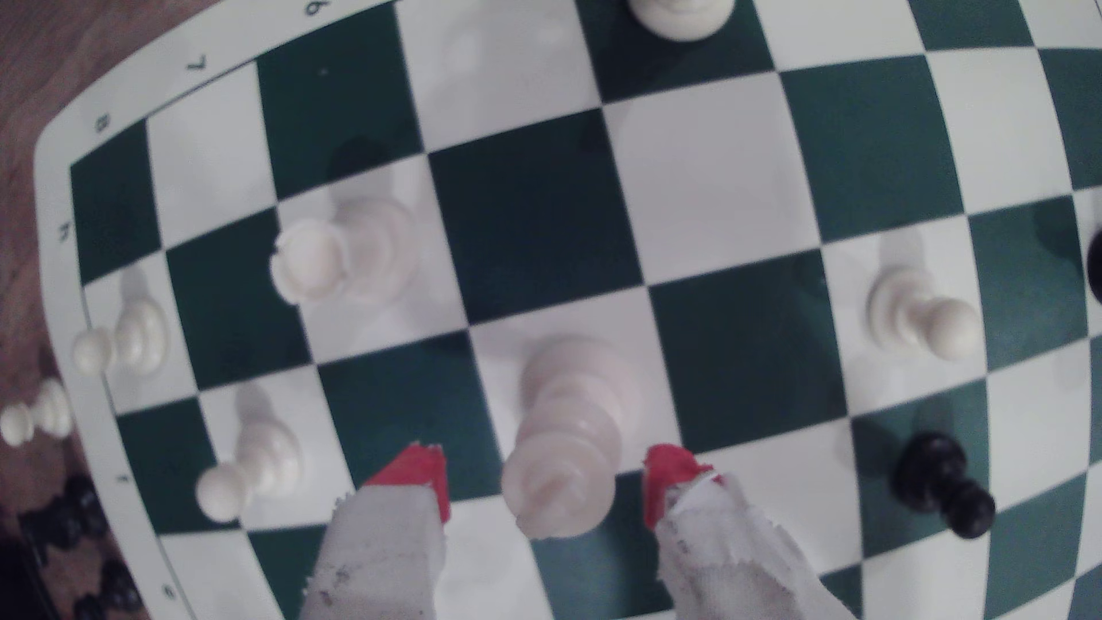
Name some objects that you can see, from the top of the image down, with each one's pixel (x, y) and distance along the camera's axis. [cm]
- green white chessboard: [837, 250]; 14.0 cm
- white chess pawn: [368, 253]; 12.6 cm
- white chess pawn: [905, 314]; 13.0 cm
- white chess pawn: [139, 341]; 14.4 cm
- white chess pawn: [579, 397]; 11.6 cm
- white chess pawn: [51, 411]; 15.2 cm
- white chess pawn: [268, 462]; 14.4 cm
- black chess piece: [929, 476]; 13.5 cm
- black chess piece: [77, 514]; 15.2 cm

